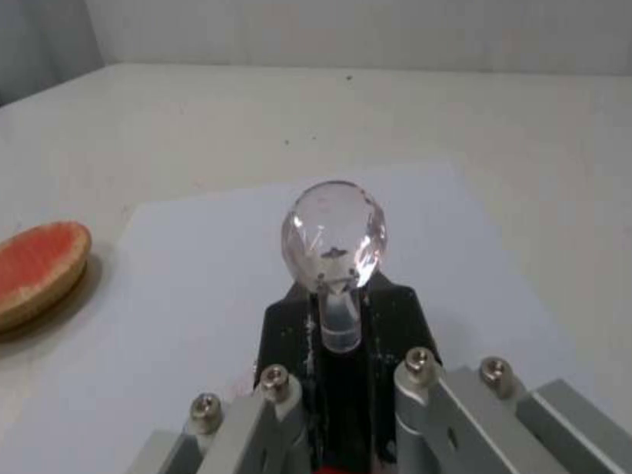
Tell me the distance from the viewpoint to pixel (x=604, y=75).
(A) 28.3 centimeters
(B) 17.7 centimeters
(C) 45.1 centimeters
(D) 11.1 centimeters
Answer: (A)
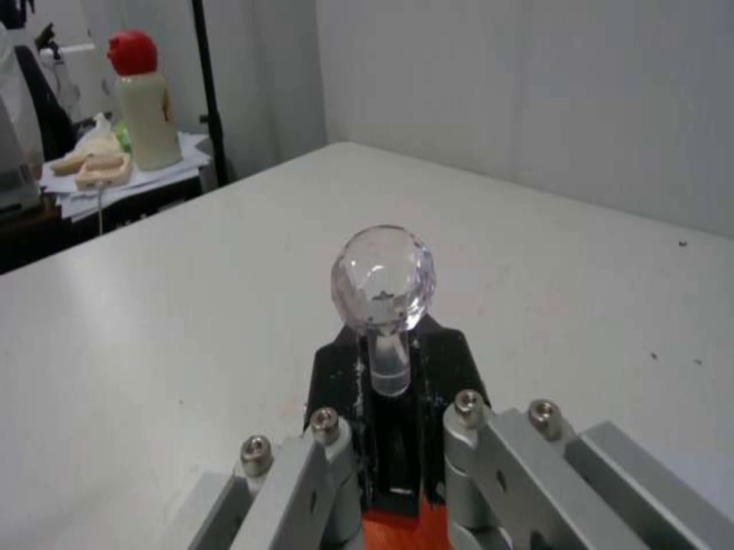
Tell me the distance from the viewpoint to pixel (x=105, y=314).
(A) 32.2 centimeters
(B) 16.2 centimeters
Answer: (A)
